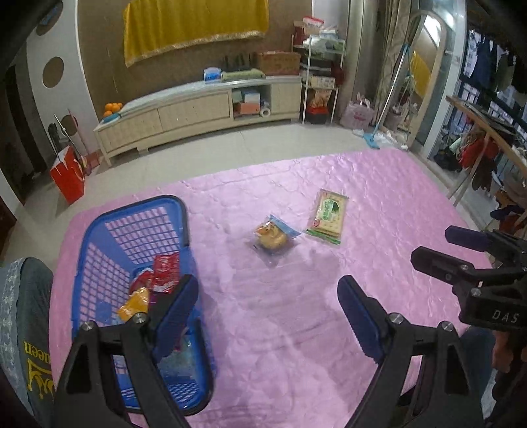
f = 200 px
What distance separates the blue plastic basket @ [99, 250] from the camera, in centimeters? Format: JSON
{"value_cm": 23.8}
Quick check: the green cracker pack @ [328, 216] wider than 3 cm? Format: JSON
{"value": true}
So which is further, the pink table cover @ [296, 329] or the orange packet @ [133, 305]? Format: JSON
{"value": "pink table cover"}
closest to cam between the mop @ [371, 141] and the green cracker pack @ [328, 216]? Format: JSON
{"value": "green cracker pack"}
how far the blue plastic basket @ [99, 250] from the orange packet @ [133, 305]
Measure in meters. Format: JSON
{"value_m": 0.109}
